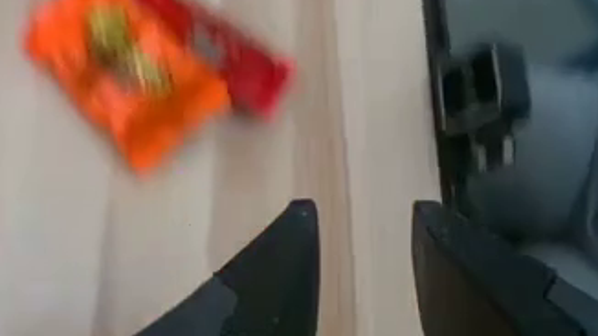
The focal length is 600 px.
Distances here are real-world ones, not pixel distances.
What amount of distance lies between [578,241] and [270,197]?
531mm

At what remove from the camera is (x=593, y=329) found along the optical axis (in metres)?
0.062

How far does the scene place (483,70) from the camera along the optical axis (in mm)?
328

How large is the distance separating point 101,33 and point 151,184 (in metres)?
0.069

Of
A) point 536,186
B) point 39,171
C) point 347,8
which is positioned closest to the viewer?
point 39,171

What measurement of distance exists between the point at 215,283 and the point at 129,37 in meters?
0.202

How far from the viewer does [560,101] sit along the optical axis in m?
0.697

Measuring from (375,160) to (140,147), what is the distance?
132 mm

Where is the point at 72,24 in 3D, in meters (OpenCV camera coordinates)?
(-0.097, -0.062, 0.253)

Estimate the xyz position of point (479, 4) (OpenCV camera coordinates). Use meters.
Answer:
(0.524, -0.473, 1.677)

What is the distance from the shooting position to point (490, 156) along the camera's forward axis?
1.137 ft

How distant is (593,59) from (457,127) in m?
0.617

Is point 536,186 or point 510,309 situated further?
point 536,186

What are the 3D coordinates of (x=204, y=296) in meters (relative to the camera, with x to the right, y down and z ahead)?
(-0.011, 0.015, 0.071)

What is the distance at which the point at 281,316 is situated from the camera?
66 mm

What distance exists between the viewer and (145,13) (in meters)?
0.257

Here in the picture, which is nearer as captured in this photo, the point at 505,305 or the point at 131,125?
the point at 505,305

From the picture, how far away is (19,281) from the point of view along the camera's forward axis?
232 millimetres

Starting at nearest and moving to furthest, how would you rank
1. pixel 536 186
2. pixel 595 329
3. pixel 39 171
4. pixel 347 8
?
pixel 595 329, pixel 39 171, pixel 347 8, pixel 536 186

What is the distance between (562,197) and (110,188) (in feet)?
1.906

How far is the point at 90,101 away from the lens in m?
0.253

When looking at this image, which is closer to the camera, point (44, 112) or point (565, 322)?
point (565, 322)

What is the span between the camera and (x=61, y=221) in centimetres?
24.5
